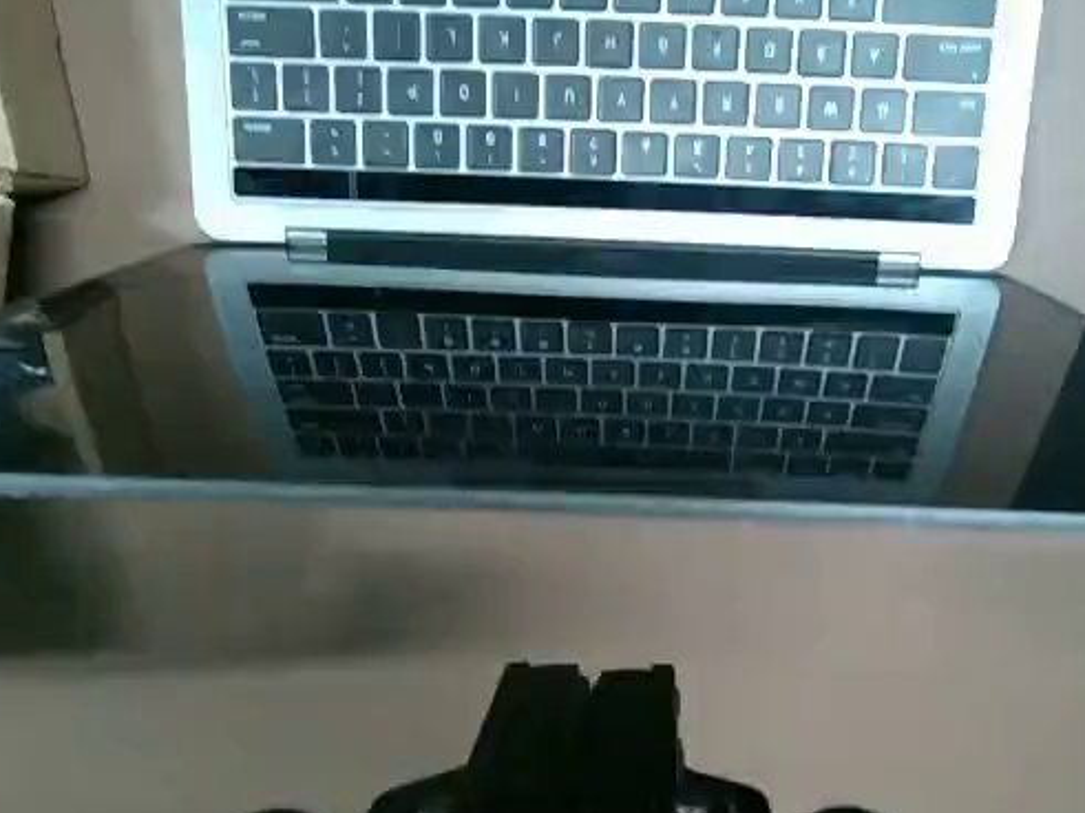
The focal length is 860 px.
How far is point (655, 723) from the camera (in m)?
0.125
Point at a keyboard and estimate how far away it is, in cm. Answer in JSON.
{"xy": [765, 51], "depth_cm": 30.3}
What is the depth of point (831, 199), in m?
0.315
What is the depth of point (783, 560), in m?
0.352
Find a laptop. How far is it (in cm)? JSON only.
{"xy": [619, 188], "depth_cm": 31.4}
